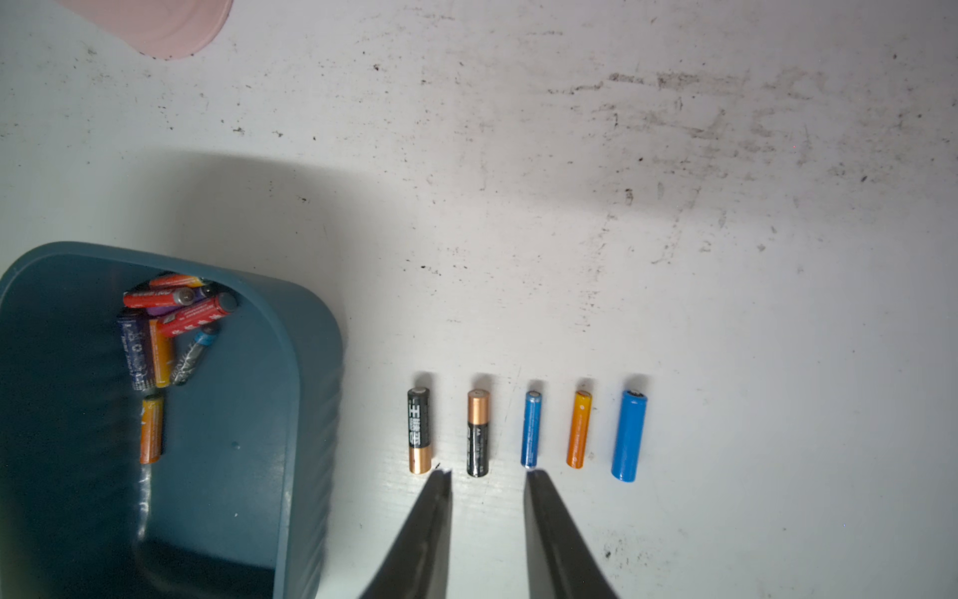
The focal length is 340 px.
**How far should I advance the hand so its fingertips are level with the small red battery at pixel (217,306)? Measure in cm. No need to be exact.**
12

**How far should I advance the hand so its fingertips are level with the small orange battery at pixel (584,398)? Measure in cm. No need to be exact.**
9

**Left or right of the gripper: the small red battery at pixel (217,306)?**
left

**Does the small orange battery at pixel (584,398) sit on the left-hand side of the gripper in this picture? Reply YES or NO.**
NO

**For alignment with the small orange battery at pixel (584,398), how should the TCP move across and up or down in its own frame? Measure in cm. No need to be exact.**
6 right; 5 down

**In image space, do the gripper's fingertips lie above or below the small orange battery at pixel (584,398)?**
below

